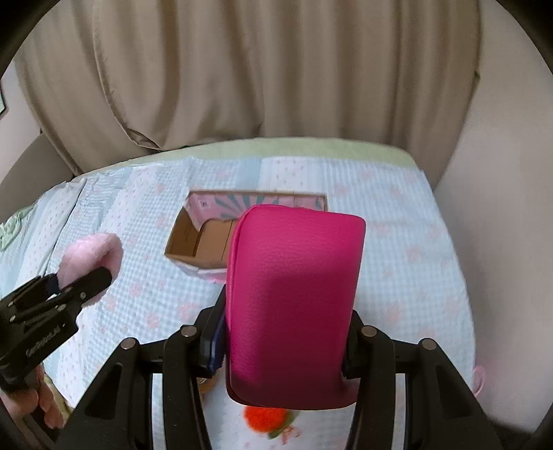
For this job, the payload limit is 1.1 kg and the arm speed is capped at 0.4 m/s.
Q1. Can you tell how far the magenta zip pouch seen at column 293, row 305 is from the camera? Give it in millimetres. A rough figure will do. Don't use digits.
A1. Seventy-three millimetres

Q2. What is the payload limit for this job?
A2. The payload limit is 1.1 kg.

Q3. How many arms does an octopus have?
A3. An octopus has eight arms.

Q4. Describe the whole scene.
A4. A wide surface covered with a light patterned cloth stands in front of beige curtains, with an open box on it. Black gripper jaws hold a bright magenta item in the foreground, and another black gripper at the left holds a fluffy pale pink item. A small orange-red item lies near the bottom of the view.

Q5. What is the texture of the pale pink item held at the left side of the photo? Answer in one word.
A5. Fluffy

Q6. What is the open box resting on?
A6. The open box is resting on a surface covered with a pale patterned cloth.

